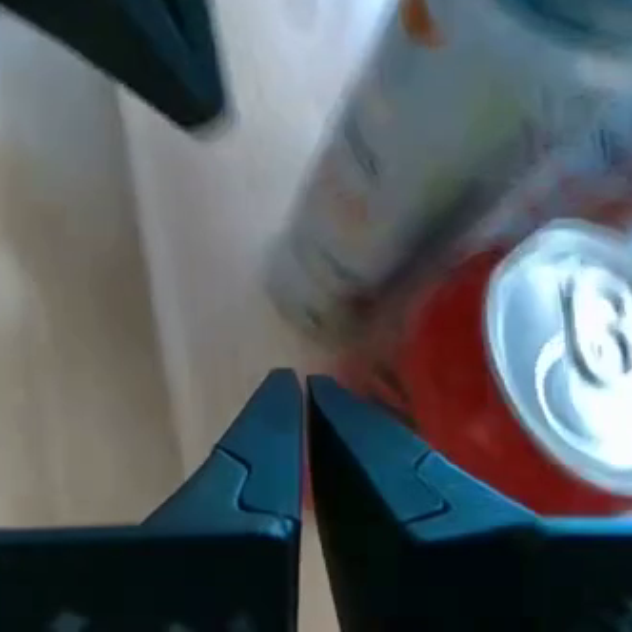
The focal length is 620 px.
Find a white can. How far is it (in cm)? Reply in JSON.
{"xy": [526, 31], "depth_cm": 12.0}
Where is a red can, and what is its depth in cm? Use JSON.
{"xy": [556, 383], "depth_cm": 11.3}
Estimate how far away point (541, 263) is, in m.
0.124
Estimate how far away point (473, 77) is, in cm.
13.4
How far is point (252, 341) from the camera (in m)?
0.238
